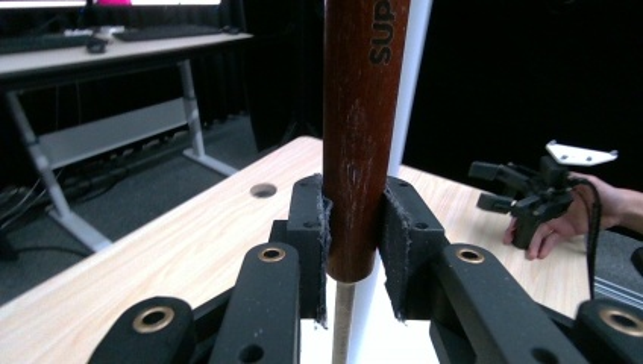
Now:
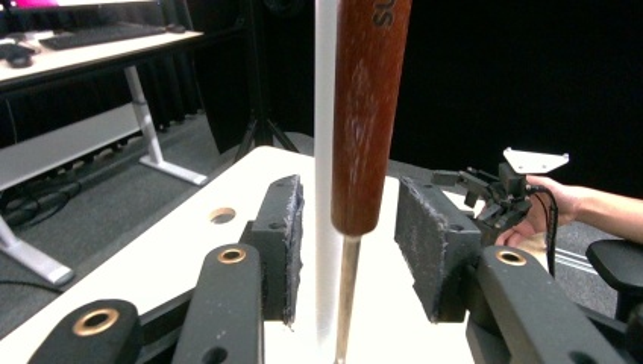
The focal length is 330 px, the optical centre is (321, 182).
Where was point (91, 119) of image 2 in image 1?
[145, 108]
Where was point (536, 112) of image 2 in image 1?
[583, 132]
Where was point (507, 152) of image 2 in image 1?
[550, 145]
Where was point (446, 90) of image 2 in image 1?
[488, 103]
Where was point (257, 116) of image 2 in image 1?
[297, 118]
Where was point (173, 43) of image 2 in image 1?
[224, 42]
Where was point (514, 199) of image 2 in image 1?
[555, 191]
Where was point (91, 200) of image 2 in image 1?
[136, 184]
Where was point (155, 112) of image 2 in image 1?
[202, 108]
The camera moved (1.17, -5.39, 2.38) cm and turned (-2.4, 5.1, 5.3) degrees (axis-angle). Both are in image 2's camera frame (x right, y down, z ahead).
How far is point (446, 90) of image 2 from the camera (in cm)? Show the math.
In image 1: (488, 103)
Lens distortion: small
Without the rotation = (488, 103) rotated by (2.4, -5.1, -5.3) degrees = (446, 78)
Shift in y = 78 − 90 = -12 px
Pixels from centre = 78 − 182 = -104 px
Depth = (focal length × move down − pixels from centre × move ahead) / shift = (330 × (-5.39) − (-104) × 2.38) / (-12) = (-1778.7 − (-247.52)) / (-12) = -1531.18 / (-12) = 127.6 cm
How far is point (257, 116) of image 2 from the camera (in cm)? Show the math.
In image 1: (297, 118)
Lens distortion: small
Without the rotation = (297, 118) rotated by (2.4, -5.1, -5.3) degrees = (260, 107)
Shift in y = 107 − 116 = -9 px, too small to triangulate
Estimated depth ≈ 158.6 cm
